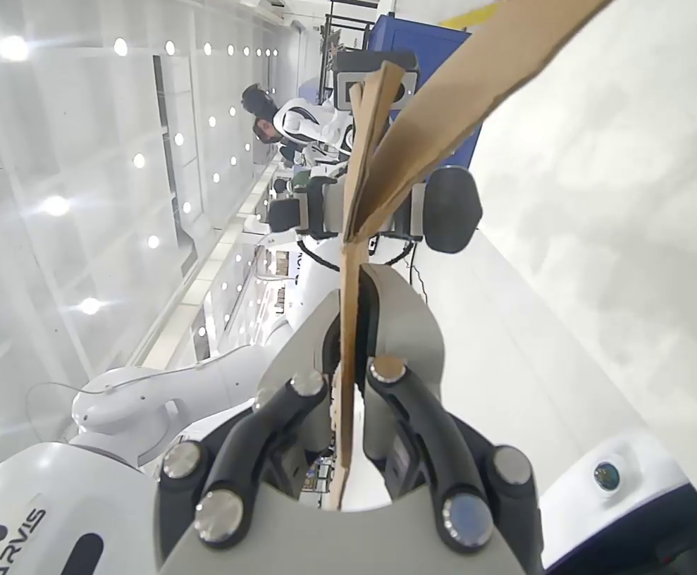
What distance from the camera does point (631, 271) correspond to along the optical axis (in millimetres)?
278

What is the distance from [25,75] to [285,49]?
514.9 cm

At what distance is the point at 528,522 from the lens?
0.06 meters

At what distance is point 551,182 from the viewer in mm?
389

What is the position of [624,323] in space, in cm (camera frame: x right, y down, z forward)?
(23.1, 3.0, 28.0)

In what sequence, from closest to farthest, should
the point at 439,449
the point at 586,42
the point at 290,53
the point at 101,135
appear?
the point at 439,449, the point at 586,42, the point at 101,135, the point at 290,53

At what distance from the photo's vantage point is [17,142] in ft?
10.16

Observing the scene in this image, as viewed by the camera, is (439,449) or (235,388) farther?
(235,388)

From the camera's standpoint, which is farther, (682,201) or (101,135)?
(101,135)

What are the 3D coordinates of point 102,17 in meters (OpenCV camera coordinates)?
(-3.066, -3.387, 3.895)

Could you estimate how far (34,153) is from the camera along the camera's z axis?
327.8cm

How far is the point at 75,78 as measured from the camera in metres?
3.67

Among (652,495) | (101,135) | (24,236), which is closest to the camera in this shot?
(652,495)

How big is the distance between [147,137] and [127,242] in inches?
64.12

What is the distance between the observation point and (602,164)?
0.32 metres

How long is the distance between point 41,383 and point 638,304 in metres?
4.93

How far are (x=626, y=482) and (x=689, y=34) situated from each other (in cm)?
65.9

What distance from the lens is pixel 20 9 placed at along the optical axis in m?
2.95

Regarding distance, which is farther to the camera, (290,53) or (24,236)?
(290,53)

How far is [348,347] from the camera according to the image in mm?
107

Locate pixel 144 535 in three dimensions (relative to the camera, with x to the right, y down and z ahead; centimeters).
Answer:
(-19.4, 23.9, 30.3)

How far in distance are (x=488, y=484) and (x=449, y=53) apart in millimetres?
1263

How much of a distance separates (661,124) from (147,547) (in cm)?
57.9
